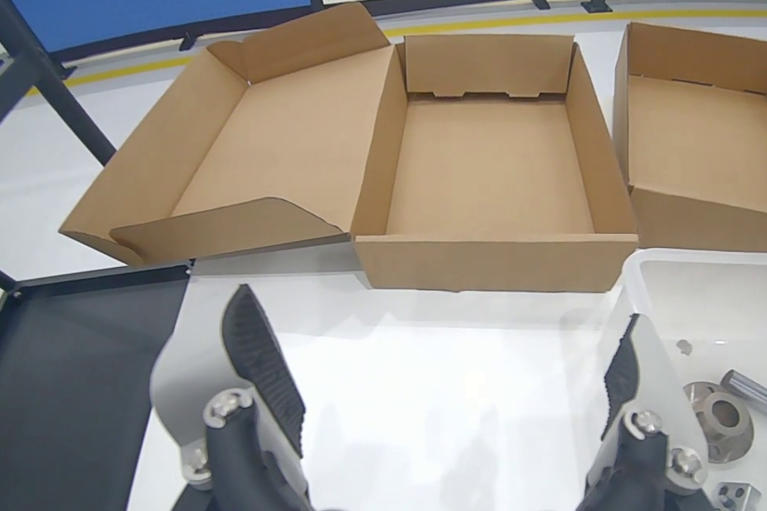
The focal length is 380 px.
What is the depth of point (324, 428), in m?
0.28
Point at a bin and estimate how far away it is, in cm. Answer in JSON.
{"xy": [632, 265], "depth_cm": 23.1}
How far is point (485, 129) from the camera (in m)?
0.44
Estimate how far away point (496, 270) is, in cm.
30.0
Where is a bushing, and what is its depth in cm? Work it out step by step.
Position in the image: (715, 416)
Edge pixels: (710, 382), (738, 458)
Size in the image = sqrt((738 - 710)**2 + (458 - 382)**2) = 81 px
Actual size ~ 5.4 cm
Depth = focal length * actual size / size in the image = 380 * 5.4 / 81 = 25.3 cm
